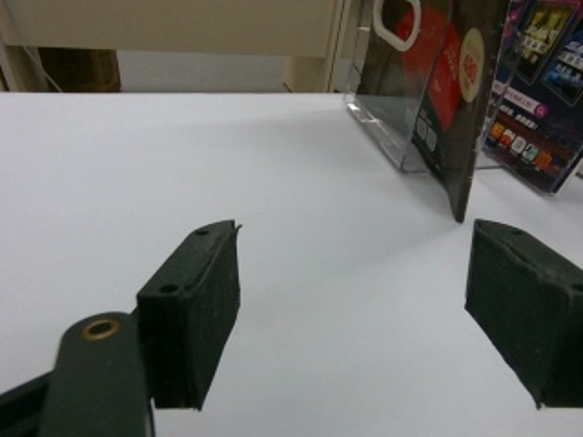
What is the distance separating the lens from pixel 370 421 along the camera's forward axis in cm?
18.0

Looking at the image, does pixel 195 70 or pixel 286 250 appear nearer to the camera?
pixel 286 250

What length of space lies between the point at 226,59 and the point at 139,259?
7.997 ft

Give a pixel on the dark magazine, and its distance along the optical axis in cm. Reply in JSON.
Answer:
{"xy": [432, 101], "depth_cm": 31.6}

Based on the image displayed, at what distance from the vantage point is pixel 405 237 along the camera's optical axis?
0.283 meters

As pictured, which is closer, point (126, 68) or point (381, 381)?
point (381, 381)

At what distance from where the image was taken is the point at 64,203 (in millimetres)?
274

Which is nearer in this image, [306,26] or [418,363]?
[418,363]

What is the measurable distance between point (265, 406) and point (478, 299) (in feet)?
0.401

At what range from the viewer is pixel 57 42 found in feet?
4.490

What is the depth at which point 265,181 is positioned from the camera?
0.320 metres

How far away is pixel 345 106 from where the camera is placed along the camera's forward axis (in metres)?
0.453

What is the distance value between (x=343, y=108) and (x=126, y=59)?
6.988ft

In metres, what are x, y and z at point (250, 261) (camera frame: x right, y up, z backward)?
(-0.025, -0.027, -0.250)

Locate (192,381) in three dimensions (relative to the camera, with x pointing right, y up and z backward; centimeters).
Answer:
(-1.8, -3.0, -7.5)

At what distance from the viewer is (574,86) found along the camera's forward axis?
314mm

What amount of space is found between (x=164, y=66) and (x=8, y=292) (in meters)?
2.251

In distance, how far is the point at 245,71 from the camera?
2.338m
